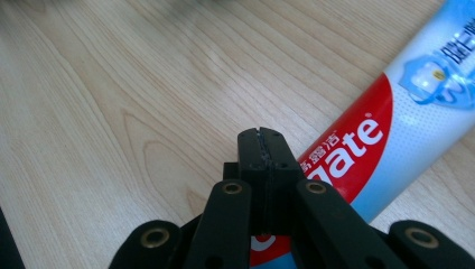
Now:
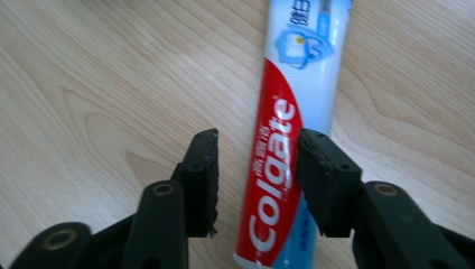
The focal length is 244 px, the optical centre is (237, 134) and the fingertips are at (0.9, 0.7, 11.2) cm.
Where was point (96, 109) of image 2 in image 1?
[157, 137]
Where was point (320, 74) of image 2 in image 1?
[438, 122]
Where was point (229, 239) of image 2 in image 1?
out of view
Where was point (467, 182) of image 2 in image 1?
out of view
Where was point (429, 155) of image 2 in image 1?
out of view
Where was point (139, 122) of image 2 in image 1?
[203, 156]
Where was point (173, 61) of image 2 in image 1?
[244, 89]
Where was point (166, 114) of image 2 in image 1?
[234, 150]
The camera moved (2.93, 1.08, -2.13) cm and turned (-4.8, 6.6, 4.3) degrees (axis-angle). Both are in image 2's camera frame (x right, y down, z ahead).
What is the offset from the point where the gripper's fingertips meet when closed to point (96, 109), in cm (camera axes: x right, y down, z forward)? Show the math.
Match in image 1: (157, 137)
Lens distortion: small
Corrected for the turn = (157, 137) rotated by (4.8, -6.6, -4.3) degrees = (124, 124)
Shift in x = 124 − 96 = 28 px
Pixels from centre = 124 − 237 = -113 px
Depth = (focal length × move right − pixels from centre × move ahead) / shift = (244 × 2.93 − (-113) × (-2.13)) / 28 = (714.92 − 240.69) / 28 = 474.23 / 28 = 16.9 cm
Right of the camera = (x − centre x) × depth / focal length = (96 − 237) × 16.9 / 244 = -9.8 cm
Down from the camera = (y − centre y) × depth / focal length = (109 − 134) × 16.9 / 244 = -1.7 cm
From the fingertips = (right, down, depth) − fingertips = (-9.8, -1.7, 16.9) − (0.9, 0.7, 11.2) = (-10.7, -2.4, 5.7) cm
If I closed now, would that point be between the fingertips? no
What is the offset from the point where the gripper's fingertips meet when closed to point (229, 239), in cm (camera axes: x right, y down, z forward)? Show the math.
Match in image 1: out of view, so can't triangulate
Depth by eye ≈ 14.1 cm
Right of the camera = (x − centre x) × depth / focal length = (229 − 237) × 14.1 / 244 = -0.5 cm
Down from the camera = (y − centre y) × depth / focal length = (239 − 134) × 14.1 / 244 = 6.1 cm
From the fingertips = (right, down, depth) − fingertips = (-0.5, 6.1, 14.1) − (0.9, 0.7, 11.2) = (-1.4, 5.4, 2.9) cm
If I closed now, would that point be between the fingertips? no
